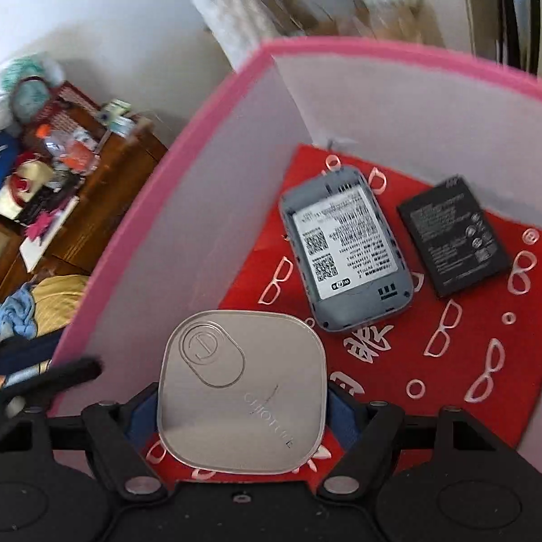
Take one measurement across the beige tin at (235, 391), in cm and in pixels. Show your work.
Real size: about 6.1 cm
Endpoints: (159, 387), (326, 397)
Size in the image = sqrt((326 - 159)^2 + (397 - 387)^2) = 167 px
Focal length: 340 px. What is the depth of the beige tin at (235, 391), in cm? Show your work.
Depth = focal length * real size / size in the image = 340 * 6.1 / 167 = 12.4 cm
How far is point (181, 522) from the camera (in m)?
0.049
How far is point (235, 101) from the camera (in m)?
0.160
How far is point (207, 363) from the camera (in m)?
0.122
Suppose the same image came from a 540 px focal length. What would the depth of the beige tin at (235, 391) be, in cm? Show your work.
Depth = focal length * real size / size in the image = 540 * 6.1 / 167 = 19.7 cm
